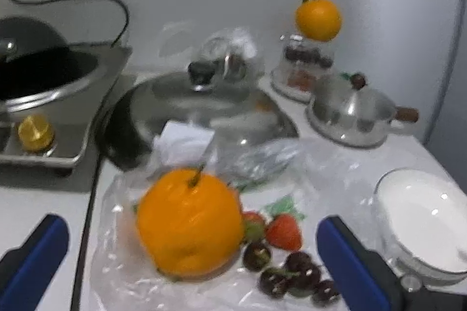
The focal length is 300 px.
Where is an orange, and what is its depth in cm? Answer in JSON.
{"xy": [190, 225], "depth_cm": 21.9}
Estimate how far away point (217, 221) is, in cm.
22.6
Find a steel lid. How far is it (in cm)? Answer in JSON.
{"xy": [212, 102], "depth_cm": 42.2}
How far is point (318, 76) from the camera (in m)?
0.58
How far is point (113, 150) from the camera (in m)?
0.41
